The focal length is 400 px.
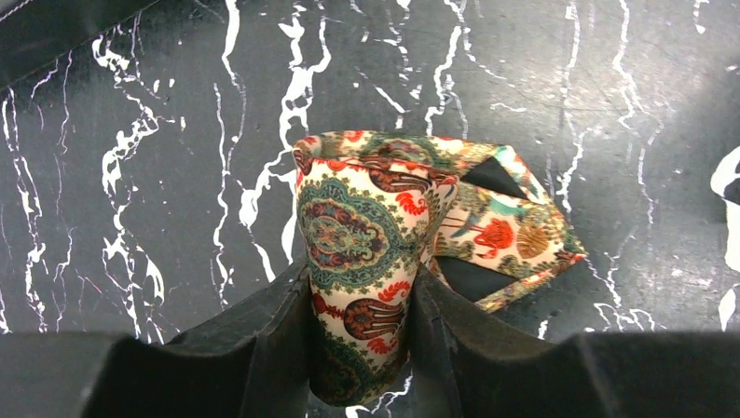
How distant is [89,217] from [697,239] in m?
0.335

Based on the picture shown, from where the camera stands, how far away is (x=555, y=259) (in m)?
0.165

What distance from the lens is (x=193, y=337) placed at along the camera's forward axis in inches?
2.90

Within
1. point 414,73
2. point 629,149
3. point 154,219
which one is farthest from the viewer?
point 154,219

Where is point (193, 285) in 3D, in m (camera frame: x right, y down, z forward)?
(-0.108, 0.047, 0.243)

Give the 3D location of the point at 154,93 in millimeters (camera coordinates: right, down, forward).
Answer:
(-126, -68, 235)

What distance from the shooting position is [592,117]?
162mm

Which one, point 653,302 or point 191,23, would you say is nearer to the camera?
point 653,302

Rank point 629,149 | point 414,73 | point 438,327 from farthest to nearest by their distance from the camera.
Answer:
point 414,73 → point 629,149 → point 438,327

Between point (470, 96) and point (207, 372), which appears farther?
point (470, 96)

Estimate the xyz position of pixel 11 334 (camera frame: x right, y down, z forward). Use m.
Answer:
(-0.031, 0.011, 0.034)

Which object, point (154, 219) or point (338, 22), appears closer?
point (338, 22)

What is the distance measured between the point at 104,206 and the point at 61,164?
1.81 inches

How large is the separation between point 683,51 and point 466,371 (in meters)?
0.157

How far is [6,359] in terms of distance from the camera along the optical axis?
32 mm

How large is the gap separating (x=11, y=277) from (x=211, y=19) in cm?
26.2

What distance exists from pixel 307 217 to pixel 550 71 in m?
0.120

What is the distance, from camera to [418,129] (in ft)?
0.608

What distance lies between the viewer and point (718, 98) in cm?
14.8

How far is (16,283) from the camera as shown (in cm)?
30.3

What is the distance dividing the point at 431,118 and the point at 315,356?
114 millimetres

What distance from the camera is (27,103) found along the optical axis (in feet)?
0.894

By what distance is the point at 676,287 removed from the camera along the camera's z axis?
159mm
